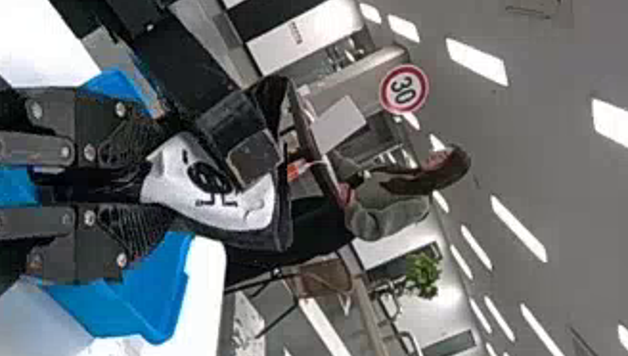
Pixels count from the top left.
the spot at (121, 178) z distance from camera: 17 cm.
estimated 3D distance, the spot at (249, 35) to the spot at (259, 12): 41 cm.
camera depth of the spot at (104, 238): 15 cm.
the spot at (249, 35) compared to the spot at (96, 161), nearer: The spot at (96, 161).
